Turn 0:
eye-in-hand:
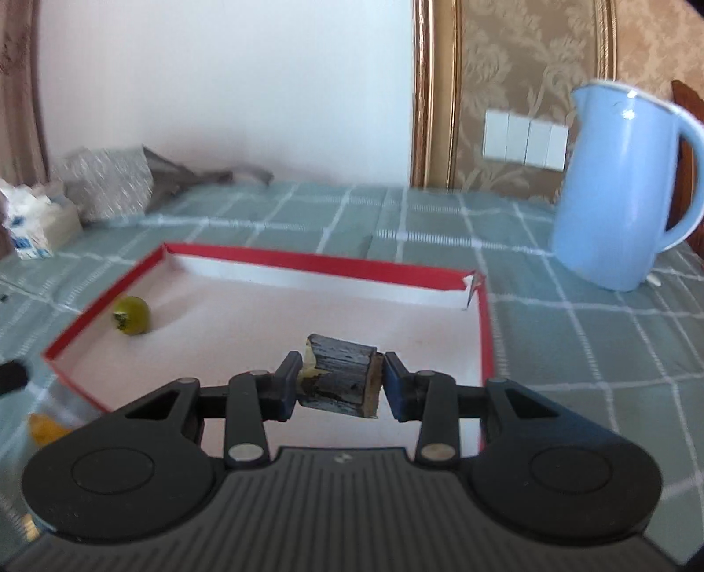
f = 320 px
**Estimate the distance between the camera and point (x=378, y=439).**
around 17.4 centimeters

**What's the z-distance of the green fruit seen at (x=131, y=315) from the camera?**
around 22.6 centimeters

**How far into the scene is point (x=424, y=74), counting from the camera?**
around 46.2 centimeters

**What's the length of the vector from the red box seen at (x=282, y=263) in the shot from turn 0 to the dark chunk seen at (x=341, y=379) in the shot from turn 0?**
around 19.0 centimeters

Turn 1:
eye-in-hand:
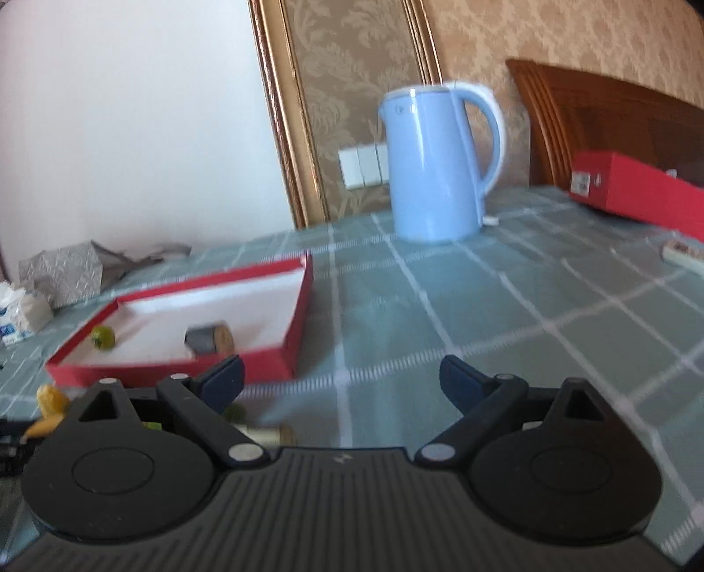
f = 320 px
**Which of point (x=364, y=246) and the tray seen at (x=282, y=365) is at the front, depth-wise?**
the tray seen at (x=282, y=365)

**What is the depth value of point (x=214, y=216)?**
around 82.6 centimeters

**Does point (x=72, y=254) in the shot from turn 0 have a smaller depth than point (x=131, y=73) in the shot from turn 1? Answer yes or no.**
yes

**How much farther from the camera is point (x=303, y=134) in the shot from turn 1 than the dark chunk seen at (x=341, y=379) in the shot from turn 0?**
56.4 centimeters

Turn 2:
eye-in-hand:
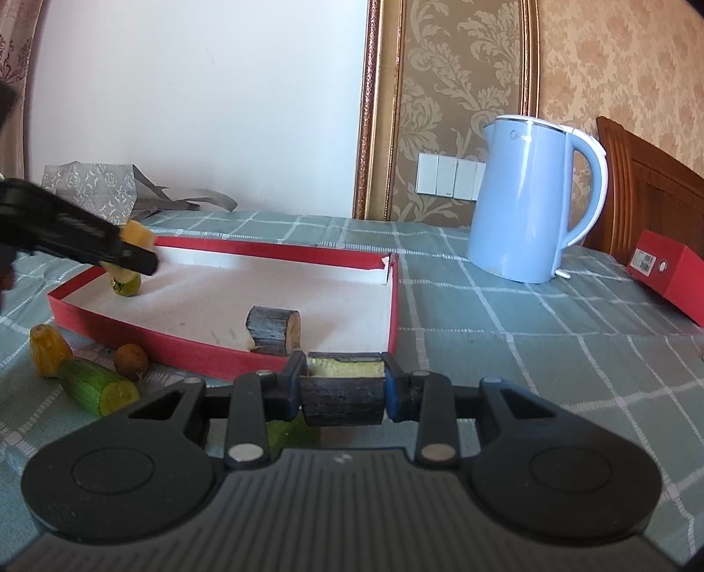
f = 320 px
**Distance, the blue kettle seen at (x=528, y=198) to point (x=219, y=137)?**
around 71.5 centimeters

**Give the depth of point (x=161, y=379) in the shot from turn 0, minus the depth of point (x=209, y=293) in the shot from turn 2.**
-10.9 centimeters

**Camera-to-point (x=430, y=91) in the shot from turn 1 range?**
around 39.8 centimeters

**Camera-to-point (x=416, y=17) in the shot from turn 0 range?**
around 40.7 centimeters

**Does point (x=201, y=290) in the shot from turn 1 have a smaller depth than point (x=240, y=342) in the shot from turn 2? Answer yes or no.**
no

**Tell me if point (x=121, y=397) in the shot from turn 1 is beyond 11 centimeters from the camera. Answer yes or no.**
no

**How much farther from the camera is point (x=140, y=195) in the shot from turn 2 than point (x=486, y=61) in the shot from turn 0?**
9.5 centimeters

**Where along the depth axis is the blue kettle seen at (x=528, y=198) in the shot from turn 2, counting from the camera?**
around 38.7 centimeters

